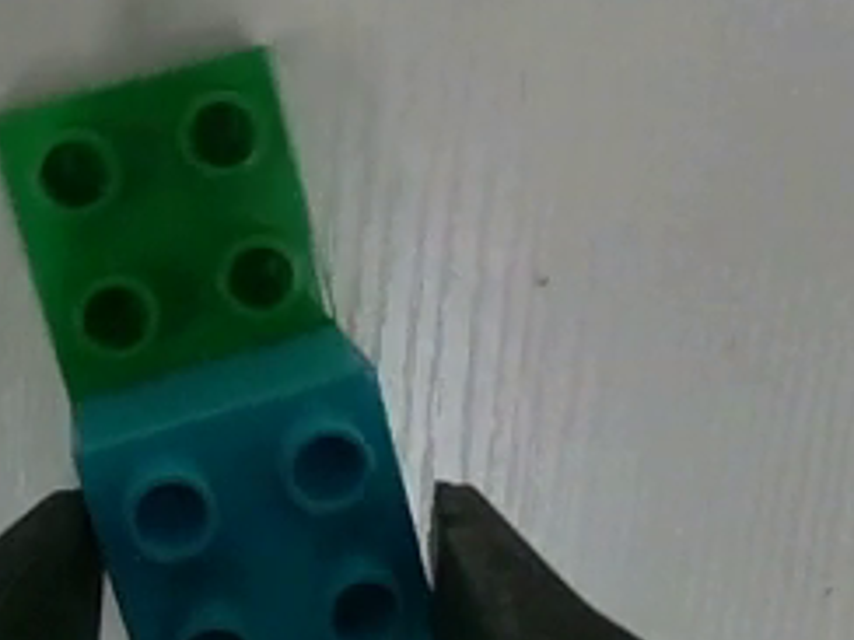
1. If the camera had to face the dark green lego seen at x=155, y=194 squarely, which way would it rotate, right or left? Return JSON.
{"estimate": "left"}
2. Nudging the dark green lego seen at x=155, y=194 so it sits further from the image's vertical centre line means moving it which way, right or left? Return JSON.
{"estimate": "left"}
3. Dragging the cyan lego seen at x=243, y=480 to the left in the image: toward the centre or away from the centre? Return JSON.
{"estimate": "away from the centre"}
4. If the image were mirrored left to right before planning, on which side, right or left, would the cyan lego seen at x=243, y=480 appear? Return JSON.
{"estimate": "right"}
